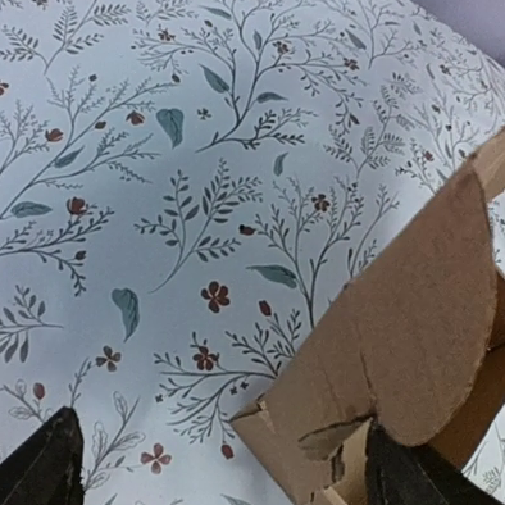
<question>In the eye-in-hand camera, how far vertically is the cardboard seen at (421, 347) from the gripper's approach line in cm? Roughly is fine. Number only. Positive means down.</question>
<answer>-3</answer>
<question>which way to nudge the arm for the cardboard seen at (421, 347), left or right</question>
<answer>right</answer>
